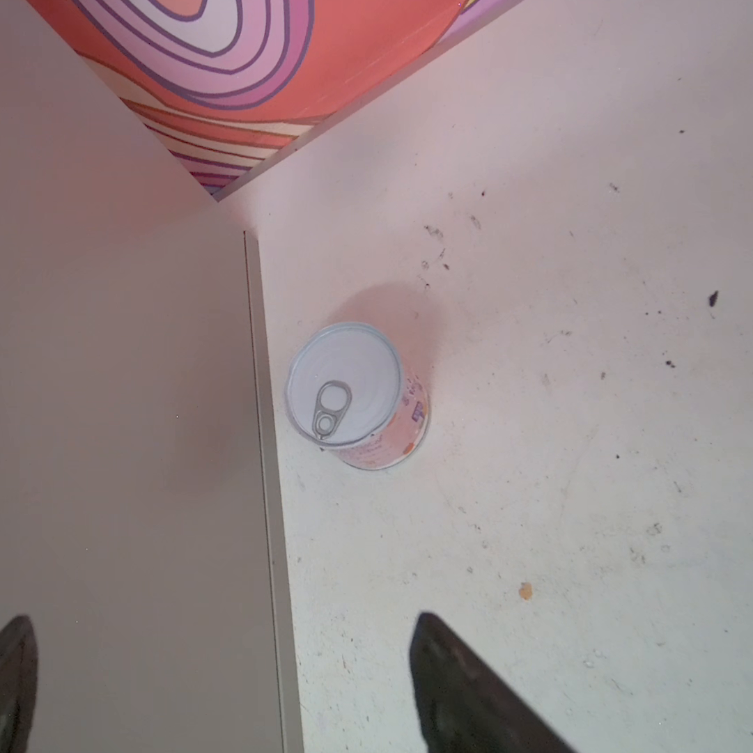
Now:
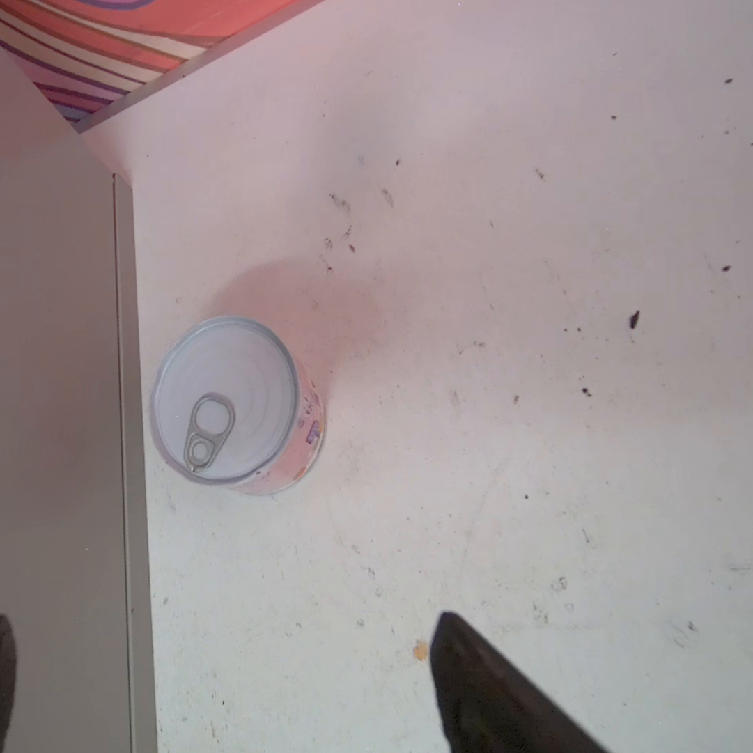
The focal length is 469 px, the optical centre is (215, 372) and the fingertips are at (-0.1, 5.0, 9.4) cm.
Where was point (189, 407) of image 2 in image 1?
[315, 391]
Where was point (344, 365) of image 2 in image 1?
[443, 361]
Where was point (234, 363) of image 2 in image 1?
[350, 357]
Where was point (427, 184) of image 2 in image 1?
[510, 207]
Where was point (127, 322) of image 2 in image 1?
[259, 341]
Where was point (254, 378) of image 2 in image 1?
[366, 367]
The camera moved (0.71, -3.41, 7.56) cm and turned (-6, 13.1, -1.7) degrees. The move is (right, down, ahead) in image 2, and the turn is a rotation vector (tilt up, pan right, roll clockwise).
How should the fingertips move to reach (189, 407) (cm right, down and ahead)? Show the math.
Match in image 1: (315, 391)
Lens distortion: small
With the camera's turn undone = (315, 391) rotated by (6, -13.1, 1.7) degrees = (206, 343)
Disparity in y = 343 - 407 = -64 px
Pixels from centre = 343 - 372 = -29 px
Depth = (focal length * move down - pixels from centre * move ahead) / disparity = (469 * (-3.41) - (-29) * 7.56) / (-64) = (-1599.29 - (-219.24)) / (-64) = -1380.05 / (-64) = 21.6 cm
Right of the camera = (x - centre x) * depth / focal length = (189 - 215) * 21.6 / 469 = -1.2 cm
Down from the camera = (y - centre y) * depth / focal length = (407 - 372) * 21.6 / 469 = 1.6 cm
From the fingertips = (right, down, depth) - fingertips = (-1.2, 1.6, 21.6) - (-0.1, 5.0, 9.4) = (-1.1, -3.4, 12.2) cm
Between the fingers? no
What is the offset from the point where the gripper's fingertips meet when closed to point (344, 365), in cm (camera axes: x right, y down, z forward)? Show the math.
Match in image 1: (443, 361)
Lens distortion: small
With the camera's turn undone = (443, 361) rotated by (6, -13.1, 1.7) degrees = (324, 319)
Disparity in y = 319 - 365 = -46 px
Pixels from centre = 319 - 372 = -53 px
Depth = (focal length * move down - pixels from centre * move ahead) / disparity = (469 * (-3.41) - (-53) * 7.56) / (-46) = (-1599.29 - (-400.68)) / (-46) = -1198.61 / (-46) = 26.1 cm
Right of the camera = (x - centre x) * depth / focal length = (344 - 215) * 26.1 / 469 = 7.2 cm
Down from the camera = (y - centre y) * depth / focal length = (365 - 372) * 26.1 / 469 = -0.4 cm
From the fingertips = (right, down, depth) - fingertips = (7.2, -0.4, 26.1) - (-0.1, 5.0, 9.4) = (7.3, -5.4, 16.7) cm
Between the fingers? no
